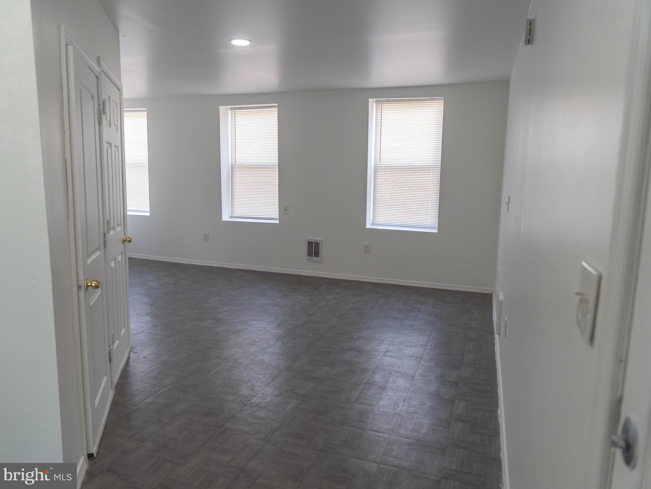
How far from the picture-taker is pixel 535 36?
7.08 feet

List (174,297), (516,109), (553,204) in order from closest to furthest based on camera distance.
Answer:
(553,204)
(516,109)
(174,297)

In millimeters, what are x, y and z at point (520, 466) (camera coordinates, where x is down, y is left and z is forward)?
(783, -687, 1647)

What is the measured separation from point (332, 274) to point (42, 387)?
4.38 m

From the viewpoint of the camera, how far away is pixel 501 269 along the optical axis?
393 centimetres

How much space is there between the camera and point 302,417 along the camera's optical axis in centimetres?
258

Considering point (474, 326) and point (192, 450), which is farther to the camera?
point (474, 326)

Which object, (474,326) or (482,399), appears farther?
(474,326)

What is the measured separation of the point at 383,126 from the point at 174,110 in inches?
117

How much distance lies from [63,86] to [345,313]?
320 centimetres

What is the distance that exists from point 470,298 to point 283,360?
263 cm

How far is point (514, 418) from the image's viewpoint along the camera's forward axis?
1912 mm

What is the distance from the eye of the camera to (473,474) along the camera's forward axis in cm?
213

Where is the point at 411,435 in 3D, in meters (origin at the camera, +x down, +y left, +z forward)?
(0.99, -0.44, 2.42)

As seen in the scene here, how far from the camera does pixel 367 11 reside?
286cm

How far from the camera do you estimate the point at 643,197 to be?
25.0 inches

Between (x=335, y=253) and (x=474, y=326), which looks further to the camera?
(x=335, y=253)

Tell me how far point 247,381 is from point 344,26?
8.01ft

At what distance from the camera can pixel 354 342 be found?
3.76m

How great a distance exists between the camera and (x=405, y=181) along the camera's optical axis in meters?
5.64

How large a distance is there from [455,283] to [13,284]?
4.63 meters

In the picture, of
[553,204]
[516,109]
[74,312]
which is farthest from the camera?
[516,109]

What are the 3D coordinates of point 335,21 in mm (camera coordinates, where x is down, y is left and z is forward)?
(-1458, -67, 3062)
